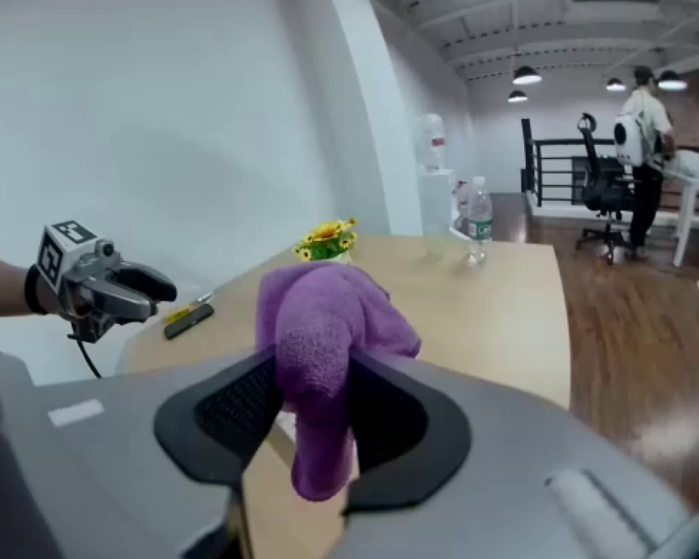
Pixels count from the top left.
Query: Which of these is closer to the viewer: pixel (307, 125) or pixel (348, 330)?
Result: Pixel (348, 330).
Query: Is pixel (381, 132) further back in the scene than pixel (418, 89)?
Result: No.
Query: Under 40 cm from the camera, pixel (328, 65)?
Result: No.
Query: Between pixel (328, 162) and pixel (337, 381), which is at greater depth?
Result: Pixel (328, 162).
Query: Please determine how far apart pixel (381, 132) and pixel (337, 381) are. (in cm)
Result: 132.8 cm.
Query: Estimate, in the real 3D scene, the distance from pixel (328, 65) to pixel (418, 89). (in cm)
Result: 207.5 cm.
